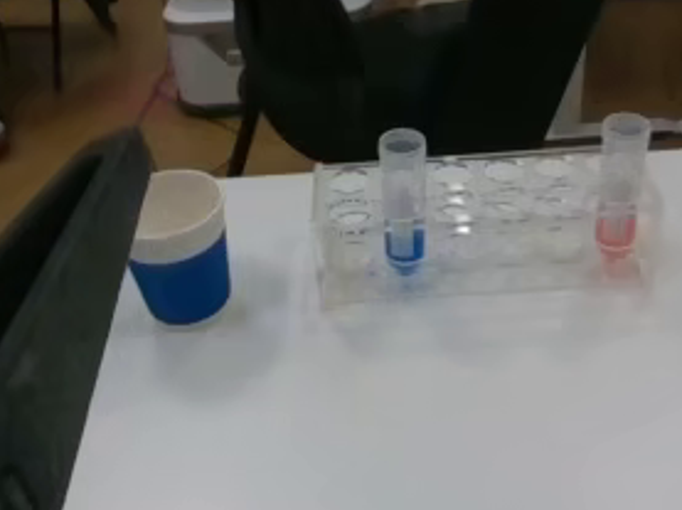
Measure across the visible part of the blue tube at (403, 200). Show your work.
True span: about 9.8 cm
Edge pixels: (401, 129), (406, 269)
Span in pixels = sqrt((406 - 401)^2 + (269 - 129)^2) = 140 px
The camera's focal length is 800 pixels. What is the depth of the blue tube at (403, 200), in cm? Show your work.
Distance from the camera = focal length * true span / span in pixels = 800 * 9.8 / 140 = 56.0 cm
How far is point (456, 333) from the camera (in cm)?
53.3
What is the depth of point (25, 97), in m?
2.420
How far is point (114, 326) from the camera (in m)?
0.554
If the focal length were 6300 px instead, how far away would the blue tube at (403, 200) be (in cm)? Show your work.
Distance from the camera = focal length * true span / span in pixels = 6300 * 9.8 / 140 = 441.0 cm
